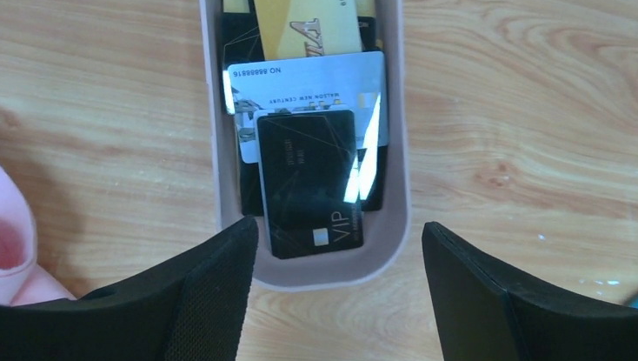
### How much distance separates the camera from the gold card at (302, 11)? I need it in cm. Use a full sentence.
In this image, the depth of the gold card at (302, 11) is roughly 20 centimetres.

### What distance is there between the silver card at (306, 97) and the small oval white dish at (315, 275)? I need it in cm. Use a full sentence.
The small oval white dish at (315, 275) lies at a distance from the silver card at (306, 97) of about 10 centimetres.

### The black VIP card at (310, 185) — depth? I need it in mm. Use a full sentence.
Relative to the camera, the black VIP card at (310, 185) sits at a depth of 219 millimetres.

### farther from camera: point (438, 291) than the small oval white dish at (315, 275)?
No.

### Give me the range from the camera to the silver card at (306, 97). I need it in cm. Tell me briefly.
The silver card at (306, 97) sits 21 centimetres from the camera.

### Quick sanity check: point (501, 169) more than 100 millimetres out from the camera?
Yes.

